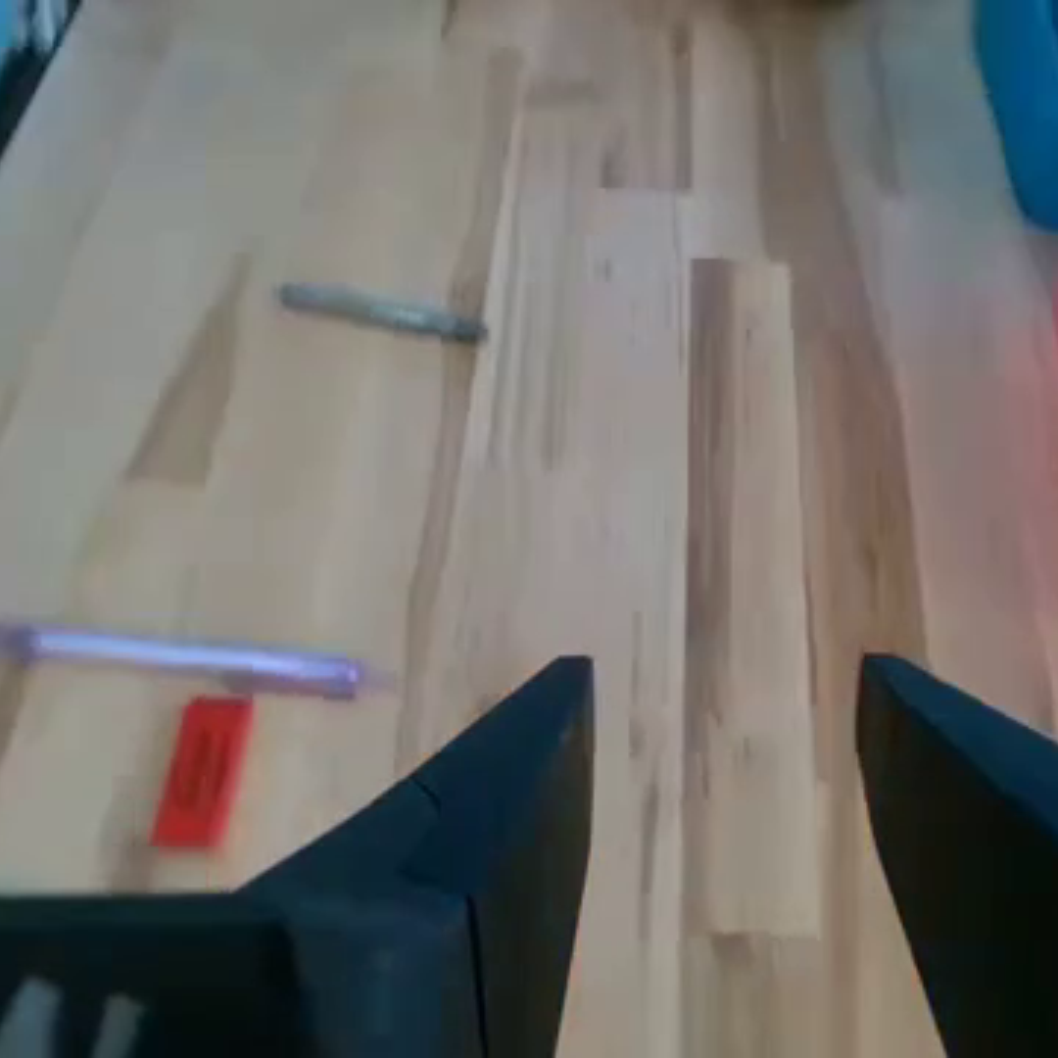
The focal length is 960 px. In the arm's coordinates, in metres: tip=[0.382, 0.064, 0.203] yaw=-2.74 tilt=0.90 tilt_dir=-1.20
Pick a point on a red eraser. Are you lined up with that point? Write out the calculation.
Red eraser: at (213, 730)
Going straight down, the gripper lands at: (658, 948)
Offset right in the image ≈ -0.146 m
Offset up in the image ≈ 0.064 m
Image right, in the arm's axes = (cos(yaw), sin(yaw)) = (cos(-2.74), sin(-2.74)) = (-0.920, -0.391)
Image up, in the arm's axes = (-sin(yaw), cos(yaw)) = (0.391, -0.920)
Move = offset right × image right + offset up × image up = -0.146 × (-0.920, -0.391) + 0.064 × (0.391, -0.920) = (0.159, -0.002) m
New position = tip + move = (0.382, 0.064) + (0.159, -0.002) = (0.541, 0.062) m
Length of the move = √(0.159² + (-0.002)²) = 0.159 m
Lined up (within 0.02 m)? 0.159 ≥ 0.02, so no
